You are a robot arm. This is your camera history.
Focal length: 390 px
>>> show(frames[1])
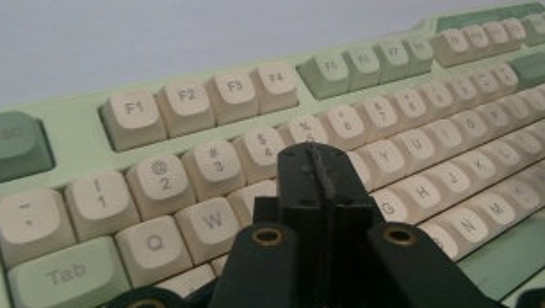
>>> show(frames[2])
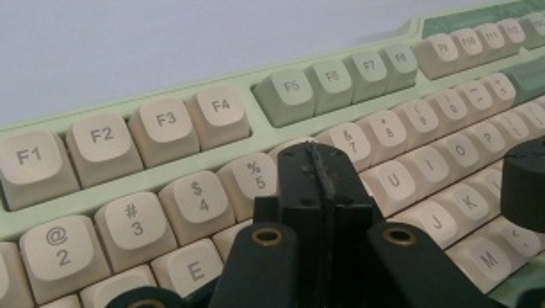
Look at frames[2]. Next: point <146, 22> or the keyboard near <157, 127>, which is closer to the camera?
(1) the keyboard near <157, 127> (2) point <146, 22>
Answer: (1) the keyboard near <157, 127>
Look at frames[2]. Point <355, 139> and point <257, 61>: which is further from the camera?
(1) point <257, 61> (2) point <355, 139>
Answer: (1) point <257, 61>
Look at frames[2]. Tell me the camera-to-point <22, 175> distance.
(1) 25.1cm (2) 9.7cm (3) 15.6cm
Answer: (2) 9.7cm
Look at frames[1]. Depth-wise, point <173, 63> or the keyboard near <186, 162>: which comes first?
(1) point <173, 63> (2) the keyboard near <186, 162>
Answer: (2) the keyboard near <186, 162>
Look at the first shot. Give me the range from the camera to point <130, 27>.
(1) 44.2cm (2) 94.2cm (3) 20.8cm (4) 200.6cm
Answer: (3) 20.8cm
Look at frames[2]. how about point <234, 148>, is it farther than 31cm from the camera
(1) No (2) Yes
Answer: (1) No
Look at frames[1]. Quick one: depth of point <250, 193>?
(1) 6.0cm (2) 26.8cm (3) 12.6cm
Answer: (3) 12.6cm
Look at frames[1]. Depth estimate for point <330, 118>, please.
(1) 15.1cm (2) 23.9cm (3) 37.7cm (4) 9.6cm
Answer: (1) 15.1cm
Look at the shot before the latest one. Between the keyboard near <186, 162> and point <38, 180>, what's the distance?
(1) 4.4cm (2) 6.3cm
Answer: (1) 4.4cm
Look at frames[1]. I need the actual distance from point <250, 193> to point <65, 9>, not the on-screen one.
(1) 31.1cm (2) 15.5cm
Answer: (2) 15.5cm
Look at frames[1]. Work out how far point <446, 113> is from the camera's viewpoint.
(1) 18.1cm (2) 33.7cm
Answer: (1) 18.1cm
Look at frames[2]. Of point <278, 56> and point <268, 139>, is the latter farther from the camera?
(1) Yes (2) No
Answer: (2) No
